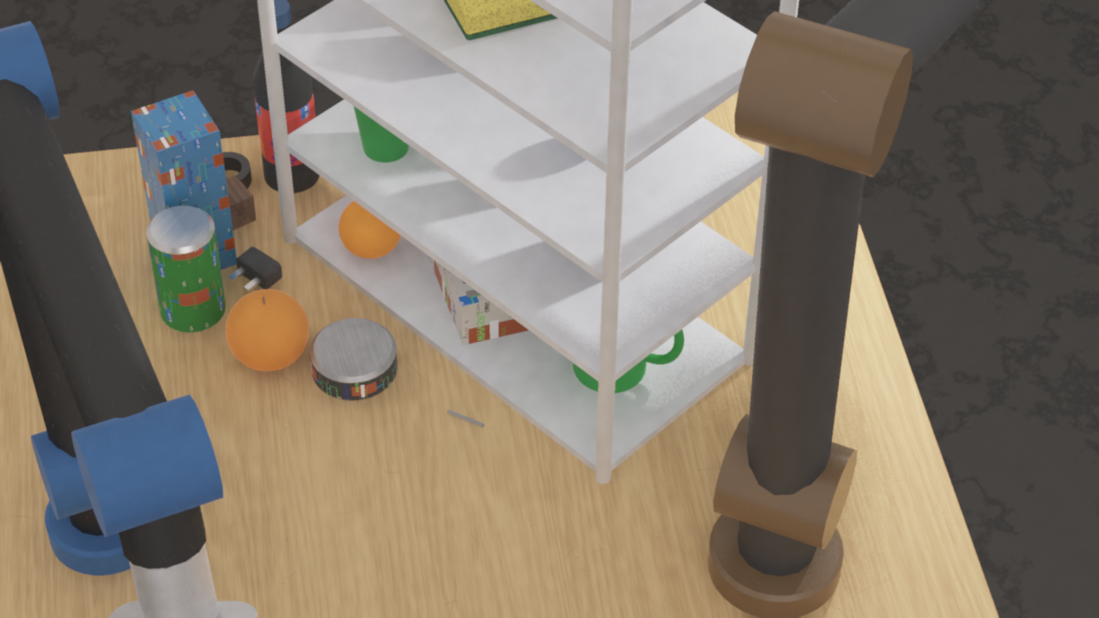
Input: Measure the width of the can located at x=186, y=269 from the image. Use metres.
Output: roughly 0.06 meters
Input: Okay, and how long is the can located at x=186, y=269? Use metres.
Output: roughly 0.13 meters
Input: How far from the can located at x=186, y=269 is the plug located at x=257, y=269? Use metres.
Output: roughly 0.11 meters
